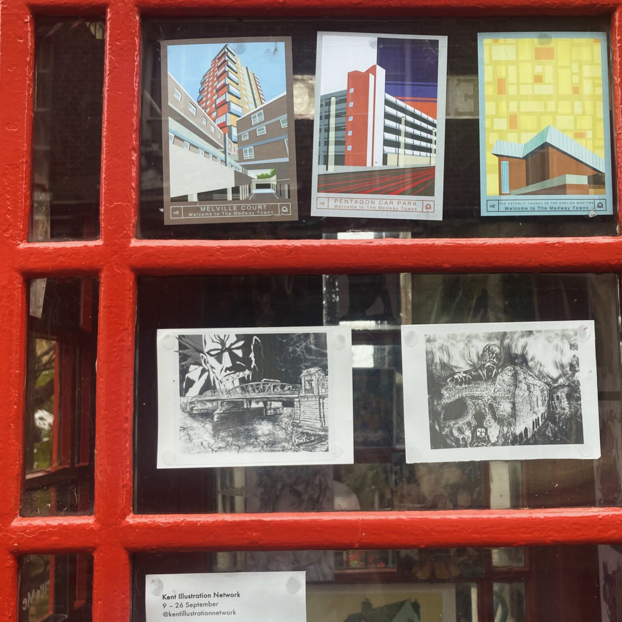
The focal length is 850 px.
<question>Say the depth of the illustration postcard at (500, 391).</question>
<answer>71.5 centimetres</answer>
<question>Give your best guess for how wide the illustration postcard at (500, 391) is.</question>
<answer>16.0 centimetres</answer>
